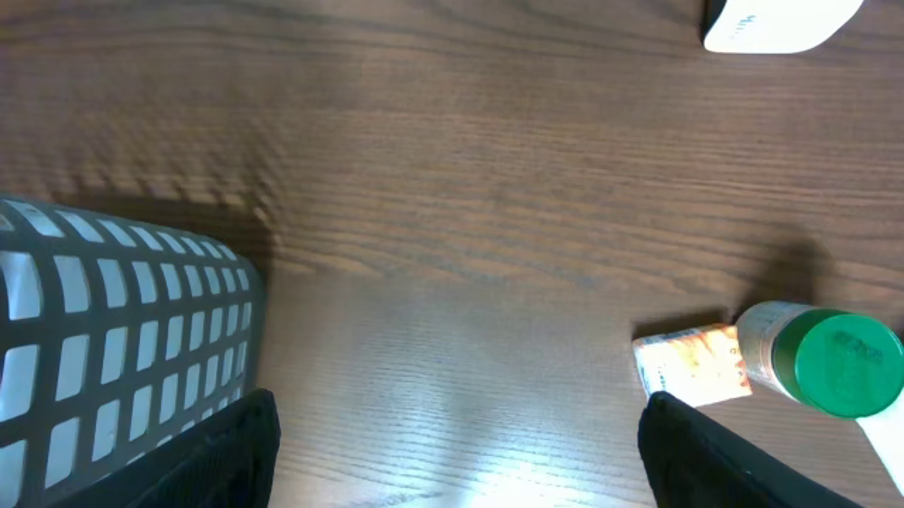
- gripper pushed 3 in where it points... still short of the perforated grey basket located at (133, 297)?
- yes
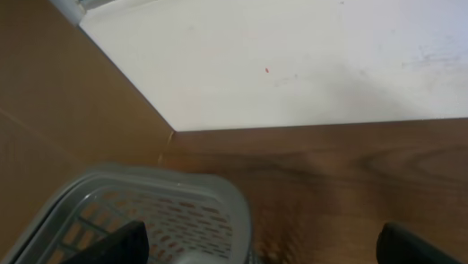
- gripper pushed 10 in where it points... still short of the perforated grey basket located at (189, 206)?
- no
